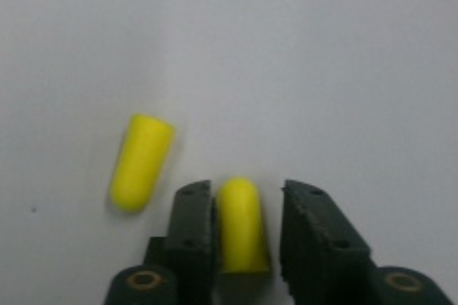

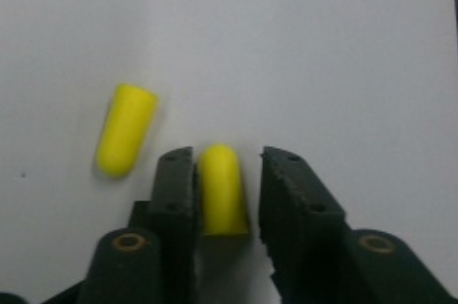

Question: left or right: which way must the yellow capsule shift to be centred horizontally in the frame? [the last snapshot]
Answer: Right.

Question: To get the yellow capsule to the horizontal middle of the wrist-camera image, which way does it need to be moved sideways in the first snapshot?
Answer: Right.

